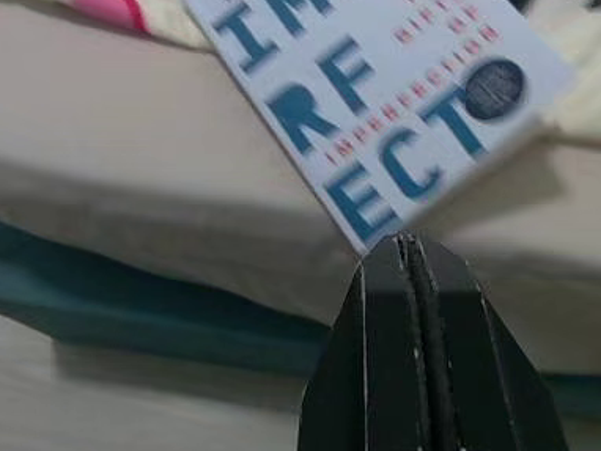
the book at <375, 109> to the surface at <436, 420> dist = 0.284 metres.
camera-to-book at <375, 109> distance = 0.341 metres.
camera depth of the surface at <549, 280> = 0.374 metres.
